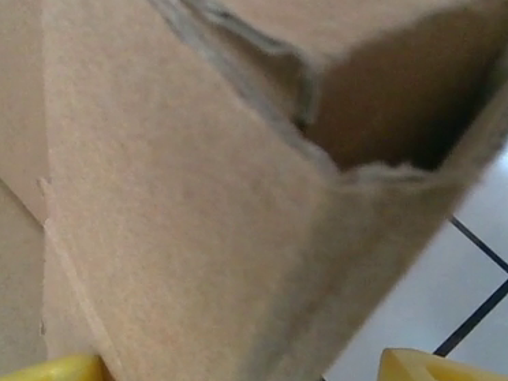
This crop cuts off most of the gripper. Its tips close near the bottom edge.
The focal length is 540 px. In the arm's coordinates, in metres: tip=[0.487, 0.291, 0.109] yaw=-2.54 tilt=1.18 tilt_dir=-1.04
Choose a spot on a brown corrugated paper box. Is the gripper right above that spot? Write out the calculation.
Brown corrugated paper box: pixel (243, 66)
Where the gripper would land: (241, 379)
Error right in the image ≈ -0.010 m
Error up in the image ≈ 0.001 m
Image right, in the arm's axes = (cos(yaw), sin(yaw)) = (cos(-2.54), sin(-2.54)) = (-0.824, -0.566)
Image up, in the arm's axes = (-sin(yaw), cos(yaw)) = (0.566, -0.824)
Move = error right · image right + error up · image up = -0.010 · (-0.824, -0.566) + 0.001 · (0.566, -0.824) = (0.009, 0.005) m
Goal = tip + move = (0.487, 0.291) + (0.009, 0.005) = (0.496, 0.296) m
Distance to move = √(0.009² + 0.005²) = 0.010 m
Lined up (within 0.02 m)? 0.010 < 0.02, so yes
